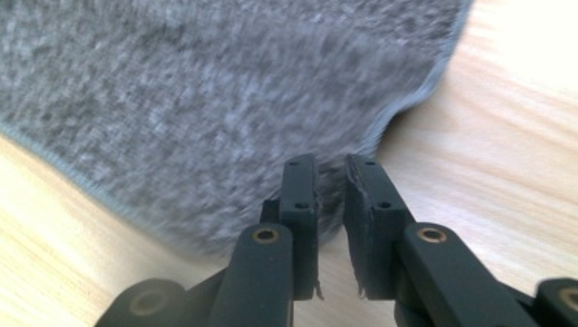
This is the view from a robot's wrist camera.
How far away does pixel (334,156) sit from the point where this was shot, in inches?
Depth: 5.3 in.
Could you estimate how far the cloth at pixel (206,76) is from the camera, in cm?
Roughly 16.9 cm from the viewpoint.
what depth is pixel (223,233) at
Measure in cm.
Estimated at 12.9 cm.
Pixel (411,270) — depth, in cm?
Somewhere near 6.3 cm.
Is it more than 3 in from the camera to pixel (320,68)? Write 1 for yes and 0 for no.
1
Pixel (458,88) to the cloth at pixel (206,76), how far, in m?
Somewhere around 0.122 m.
